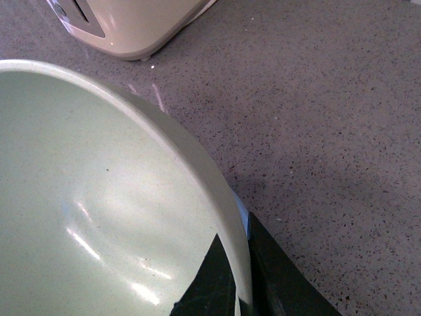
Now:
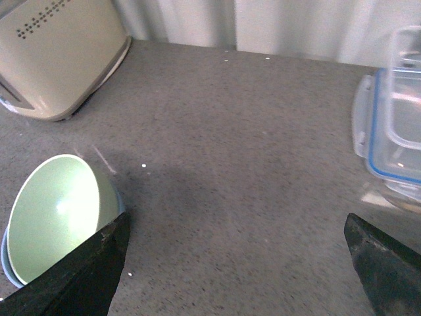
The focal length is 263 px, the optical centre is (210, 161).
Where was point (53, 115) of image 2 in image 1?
[127, 52]
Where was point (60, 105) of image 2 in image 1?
[140, 39]
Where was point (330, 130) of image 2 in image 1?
out of view
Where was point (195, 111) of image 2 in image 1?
[342, 89]
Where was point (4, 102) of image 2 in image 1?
[61, 17]
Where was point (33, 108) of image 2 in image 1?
[104, 35]
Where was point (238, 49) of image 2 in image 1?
out of view
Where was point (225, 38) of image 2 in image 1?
out of view
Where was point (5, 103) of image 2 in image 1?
[62, 19]
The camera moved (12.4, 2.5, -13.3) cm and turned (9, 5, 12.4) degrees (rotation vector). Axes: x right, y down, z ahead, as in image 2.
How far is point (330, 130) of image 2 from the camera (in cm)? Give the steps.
Same point in image 1: out of view, so can't triangulate
Depth by eye ≈ 36.3 cm
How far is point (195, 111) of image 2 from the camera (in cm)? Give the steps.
Same point in image 1: (342, 89)
Lens distortion: small
With the camera's turn undone = (342, 89) rotated by (-9, -5, -12.4) degrees = (298, 111)
Shift in x = 298 - 195 = 103 px
Pixels from centre = 298 - 210 = 88 px
Depth = (focal length × move right - pixels from centre × move ahead) / shift = (263 × 12.4 - 88 × (-13.3)) / 103 = (3261.2 - (-1170.4)) / 103 = 4431.6 / 103 = 43.0 cm
